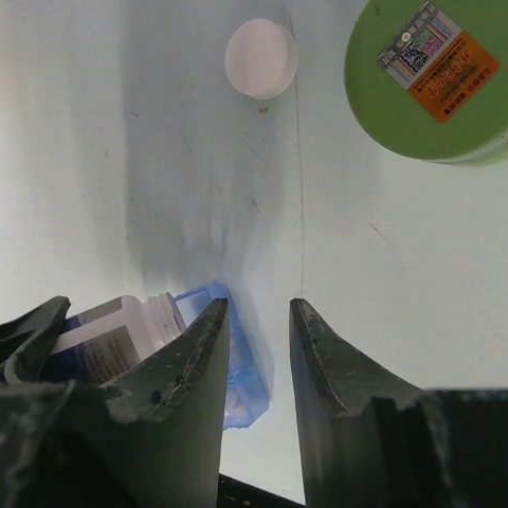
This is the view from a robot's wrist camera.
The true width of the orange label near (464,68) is 0.012m.
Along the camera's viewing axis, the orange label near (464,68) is 0.108m out.
